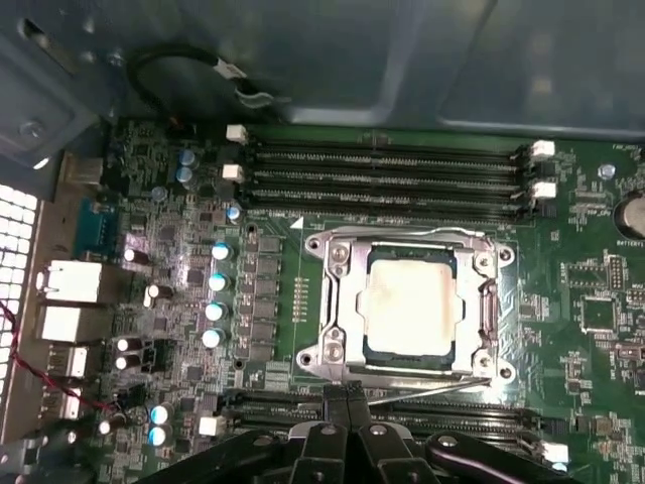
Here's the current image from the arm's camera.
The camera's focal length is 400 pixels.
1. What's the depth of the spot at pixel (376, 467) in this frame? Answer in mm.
Roughly 91 mm from the viewpoint.
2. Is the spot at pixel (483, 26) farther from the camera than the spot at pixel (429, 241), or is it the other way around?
The spot at pixel (429, 241) is the farther one.
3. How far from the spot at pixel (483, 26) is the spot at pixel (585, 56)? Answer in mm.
Looks like 44 mm.
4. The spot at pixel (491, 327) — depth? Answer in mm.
It's 185 mm away.
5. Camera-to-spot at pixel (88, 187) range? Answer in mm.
Maybe 187 mm.
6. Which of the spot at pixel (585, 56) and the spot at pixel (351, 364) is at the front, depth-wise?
The spot at pixel (585, 56) is closest.
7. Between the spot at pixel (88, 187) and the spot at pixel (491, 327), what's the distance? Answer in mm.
Around 200 mm, point to point.
